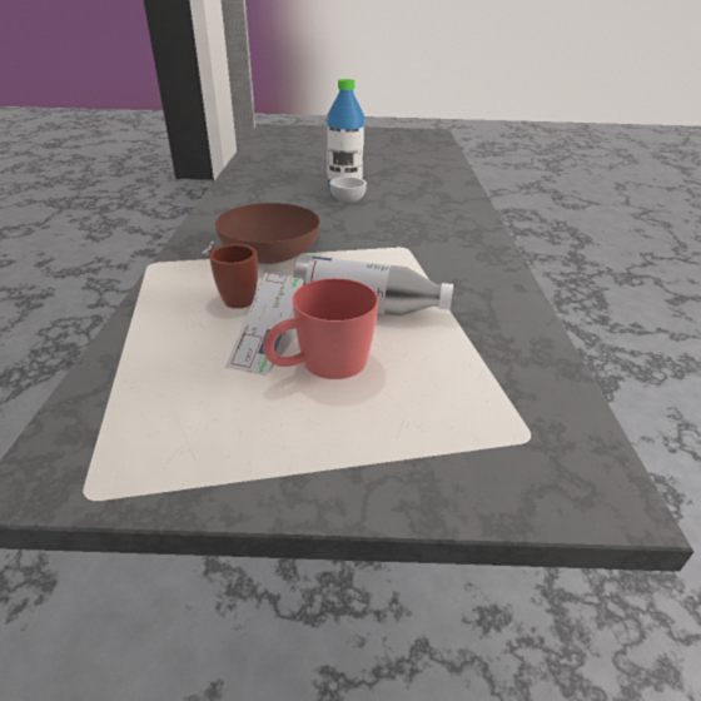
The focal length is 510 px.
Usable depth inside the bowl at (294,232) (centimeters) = 4.9
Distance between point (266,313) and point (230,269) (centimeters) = 7.2
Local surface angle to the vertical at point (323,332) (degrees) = 3
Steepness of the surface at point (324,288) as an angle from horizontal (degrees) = 88
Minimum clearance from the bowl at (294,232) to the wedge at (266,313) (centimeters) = 9.1
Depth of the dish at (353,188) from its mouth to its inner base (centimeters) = 2.5
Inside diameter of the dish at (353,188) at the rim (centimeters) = 5.8
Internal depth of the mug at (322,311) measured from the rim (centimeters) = 7.1
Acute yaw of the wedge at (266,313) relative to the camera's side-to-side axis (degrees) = 74
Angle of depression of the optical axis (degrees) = 36
